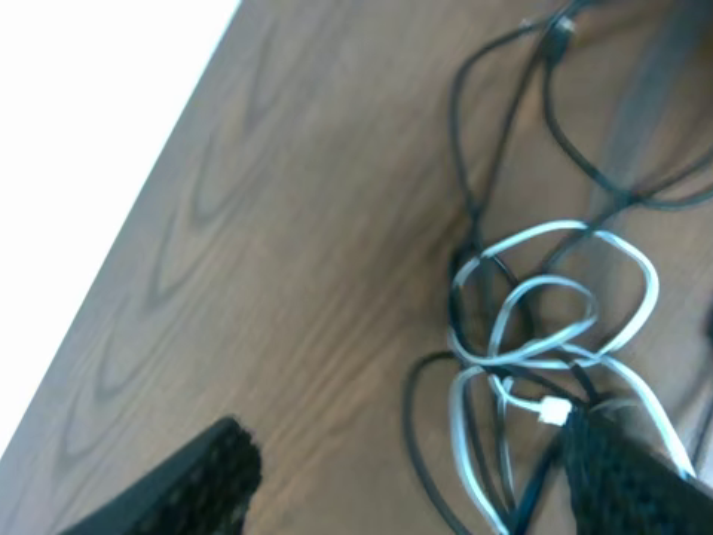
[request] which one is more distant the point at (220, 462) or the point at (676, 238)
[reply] the point at (676, 238)
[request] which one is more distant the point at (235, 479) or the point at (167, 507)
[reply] the point at (235, 479)
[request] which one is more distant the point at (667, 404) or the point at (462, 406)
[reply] the point at (462, 406)
